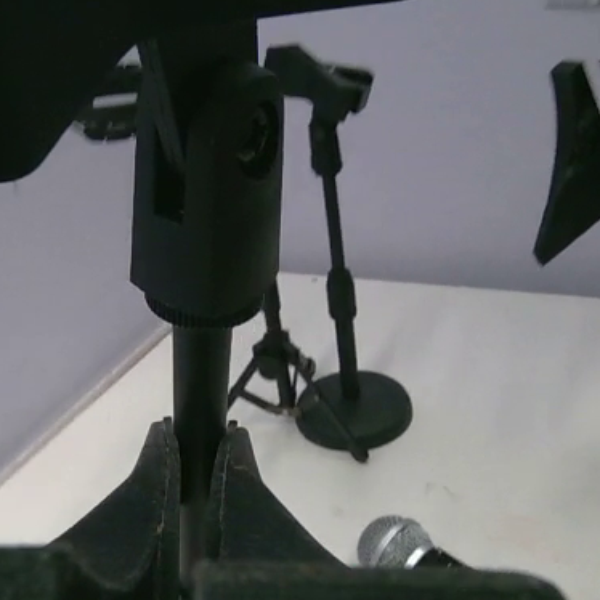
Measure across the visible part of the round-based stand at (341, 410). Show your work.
True size ≈ 10.5 cm
Opposite edges: (298, 413), (412, 407)
Apparent size = √((412 − 298)² + (413 − 407)²) = 114 px
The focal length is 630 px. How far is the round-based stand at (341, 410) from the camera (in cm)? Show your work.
Distance from the camera = focal length × true size / apparent size = 630 × 10.5 / 114 = 58.0 cm
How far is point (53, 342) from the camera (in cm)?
67.9
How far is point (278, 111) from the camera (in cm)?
9.7
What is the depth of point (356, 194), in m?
0.819
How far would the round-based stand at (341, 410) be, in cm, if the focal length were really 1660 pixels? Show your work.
Distance from the camera = focal length × true size / apparent size = 1660 × 10.5 / 114 = 152.9 cm
